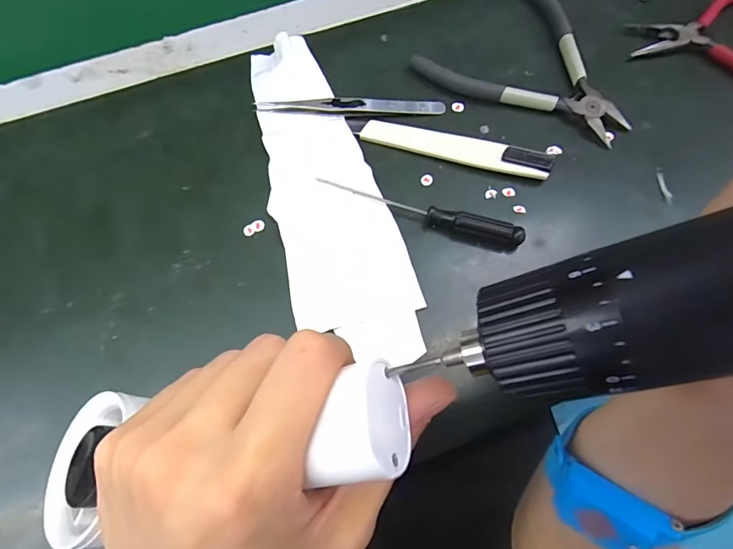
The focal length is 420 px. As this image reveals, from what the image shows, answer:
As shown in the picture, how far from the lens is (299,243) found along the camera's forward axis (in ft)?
0.879

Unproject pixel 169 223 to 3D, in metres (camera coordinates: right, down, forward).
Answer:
(-0.129, -0.033, 0.276)

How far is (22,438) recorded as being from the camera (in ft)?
0.751

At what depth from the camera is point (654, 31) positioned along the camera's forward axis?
315 millimetres

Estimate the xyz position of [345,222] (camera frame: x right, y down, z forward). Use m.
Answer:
(-0.014, -0.034, 0.274)

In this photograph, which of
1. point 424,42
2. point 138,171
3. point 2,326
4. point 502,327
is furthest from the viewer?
point 424,42

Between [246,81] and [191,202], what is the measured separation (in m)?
0.099

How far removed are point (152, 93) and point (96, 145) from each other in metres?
0.056

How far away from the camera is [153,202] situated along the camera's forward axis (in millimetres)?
280

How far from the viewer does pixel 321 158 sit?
28.3 centimetres

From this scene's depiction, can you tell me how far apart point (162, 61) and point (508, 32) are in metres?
0.263

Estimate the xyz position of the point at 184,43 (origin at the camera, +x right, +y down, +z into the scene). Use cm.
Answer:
(-13.9, -17.7, 32.3)

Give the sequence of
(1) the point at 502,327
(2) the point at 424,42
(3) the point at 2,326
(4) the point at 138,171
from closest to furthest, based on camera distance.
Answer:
(1) the point at 502,327 → (3) the point at 2,326 → (4) the point at 138,171 → (2) the point at 424,42

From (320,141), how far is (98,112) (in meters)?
0.165

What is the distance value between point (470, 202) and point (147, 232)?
0.210m

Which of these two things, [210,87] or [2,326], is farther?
[210,87]

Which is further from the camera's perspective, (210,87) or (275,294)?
(210,87)

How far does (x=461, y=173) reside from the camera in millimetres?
284

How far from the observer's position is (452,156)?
28.5 cm

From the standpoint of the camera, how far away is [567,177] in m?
0.279

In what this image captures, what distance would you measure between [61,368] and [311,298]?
147 mm

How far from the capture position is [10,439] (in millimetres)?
229
